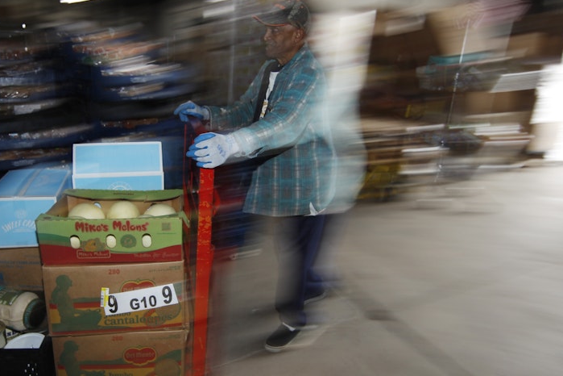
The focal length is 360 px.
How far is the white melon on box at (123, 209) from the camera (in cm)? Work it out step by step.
Endpoints: (106, 213), (140, 213)
True span ≈ 13.2 cm
Span in the image = 140 − 106 = 34 px
Depth = focal length × true span ÷ span in the image = 360 × 13.2 ÷ 34 = 139.8 cm
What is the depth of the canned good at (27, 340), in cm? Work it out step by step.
Endpoints: (7, 340), (43, 340)
True span ≈ 14.3 cm
Span in the image = 43 − 7 = 36 px
Depth = focal length × true span ÷ span in the image = 360 × 14.3 ÷ 36 = 143.0 cm
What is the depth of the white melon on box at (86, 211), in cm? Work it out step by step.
Endpoints: (68, 212), (105, 214)
True span ≈ 14.1 cm
Span in the image = √((105 − 68)² + (214 − 212)²) = 37 px
Depth = focal length × true span ÷ span in the image = 360 × 14.1 ÷ 37 = 137.2 cm
